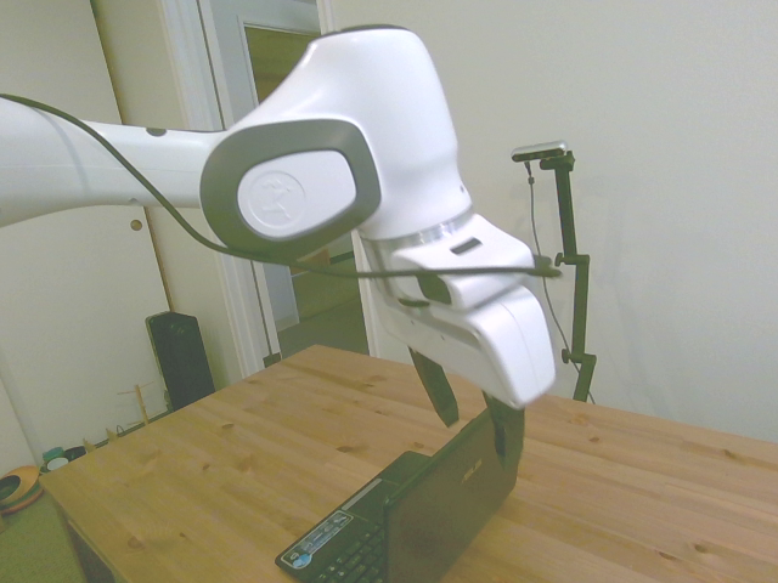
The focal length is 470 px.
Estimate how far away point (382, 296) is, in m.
0.438
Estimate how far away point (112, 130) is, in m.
0.357
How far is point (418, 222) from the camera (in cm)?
31.3
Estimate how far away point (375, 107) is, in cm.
28.7
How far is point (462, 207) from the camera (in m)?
0.325
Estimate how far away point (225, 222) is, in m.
0.286
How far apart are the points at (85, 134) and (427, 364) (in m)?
0.327
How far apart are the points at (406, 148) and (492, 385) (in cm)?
16.7
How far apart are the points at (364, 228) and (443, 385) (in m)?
0.193
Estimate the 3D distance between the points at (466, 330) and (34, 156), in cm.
31.3
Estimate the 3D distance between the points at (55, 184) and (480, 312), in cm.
30.8
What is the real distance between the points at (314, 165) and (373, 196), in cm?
4.1
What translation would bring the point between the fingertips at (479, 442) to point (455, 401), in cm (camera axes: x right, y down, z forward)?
-1.8, -3.1, 3.0
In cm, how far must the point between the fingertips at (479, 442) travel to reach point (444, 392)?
5.5
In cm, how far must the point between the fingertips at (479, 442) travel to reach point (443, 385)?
6.0
